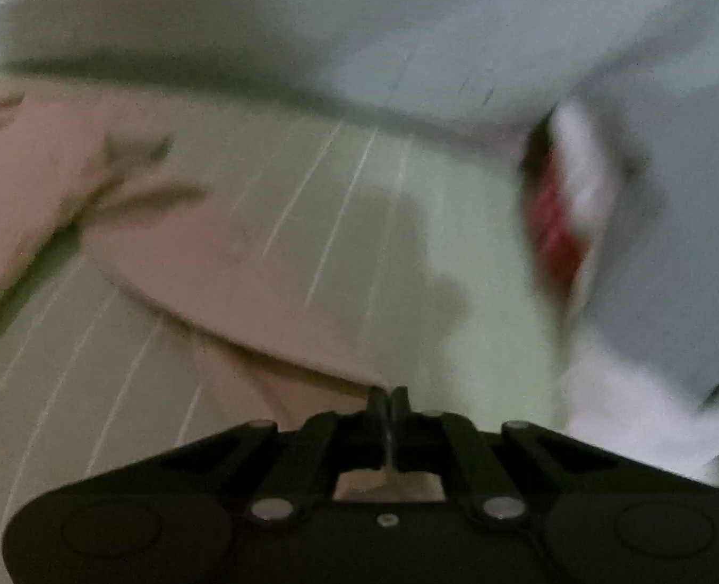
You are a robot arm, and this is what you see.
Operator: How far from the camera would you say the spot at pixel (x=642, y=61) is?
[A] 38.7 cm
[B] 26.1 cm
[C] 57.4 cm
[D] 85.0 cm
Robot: B
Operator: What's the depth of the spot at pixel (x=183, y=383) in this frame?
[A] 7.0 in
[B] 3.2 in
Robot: A
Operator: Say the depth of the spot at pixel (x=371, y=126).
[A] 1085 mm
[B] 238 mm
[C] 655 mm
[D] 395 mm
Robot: D
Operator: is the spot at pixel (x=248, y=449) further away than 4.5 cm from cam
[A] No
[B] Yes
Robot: B
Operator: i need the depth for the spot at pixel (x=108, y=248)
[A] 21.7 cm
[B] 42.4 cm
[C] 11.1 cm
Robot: A
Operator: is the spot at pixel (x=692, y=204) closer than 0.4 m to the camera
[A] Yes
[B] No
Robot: A
